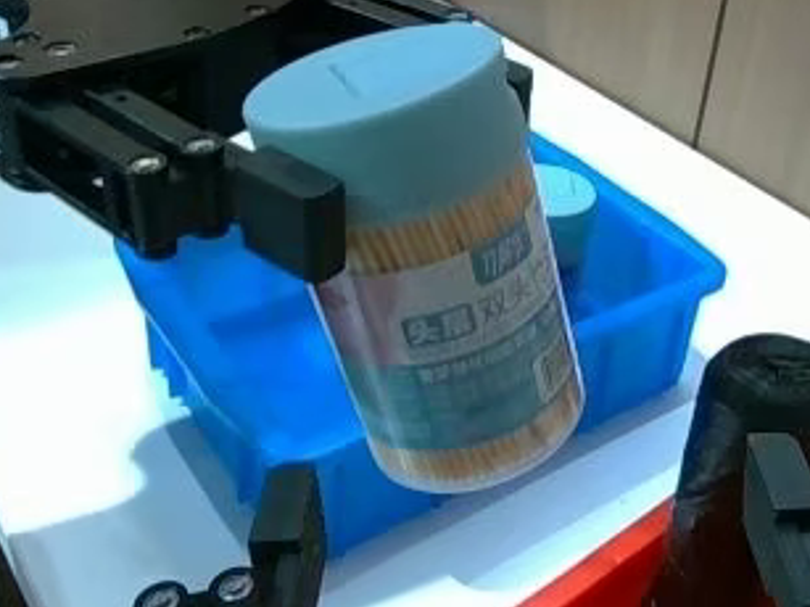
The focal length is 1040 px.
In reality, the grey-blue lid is 38 millimetres wide.
